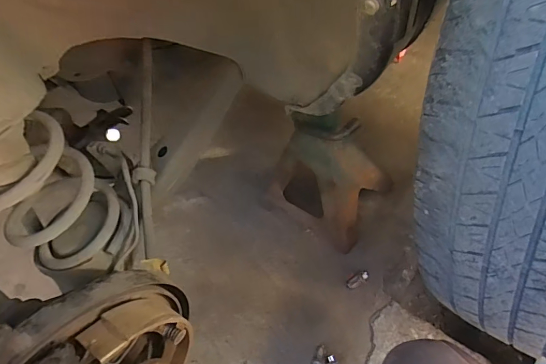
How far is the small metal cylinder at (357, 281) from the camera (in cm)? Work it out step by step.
Endpoints: (346, 286), (368, 272)
Real span ≈ 5.6 cm
Span in the image = √((368 − 346)² + (286 − 272)²) = 26 px
Focal length ≈ 390 px
Depth = focal length × real span / span in the image = 390 × 5.6 / 26 = 84.0 cm
